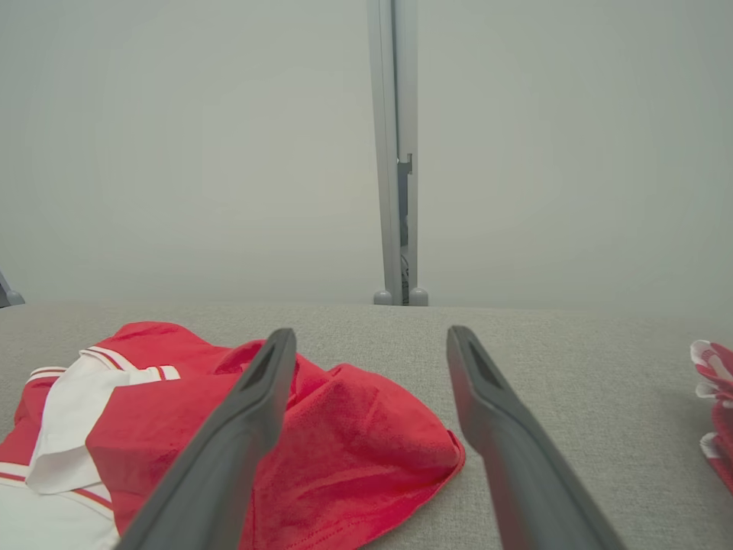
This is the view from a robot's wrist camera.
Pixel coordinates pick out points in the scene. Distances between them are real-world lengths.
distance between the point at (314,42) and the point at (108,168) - 48.6 cm
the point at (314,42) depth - 62.1 cm
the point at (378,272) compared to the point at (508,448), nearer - the point at (508,448)
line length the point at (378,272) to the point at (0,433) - 59.7 cm
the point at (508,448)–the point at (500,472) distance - 0.5 cm
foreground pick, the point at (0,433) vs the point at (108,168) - the point at (0,433)
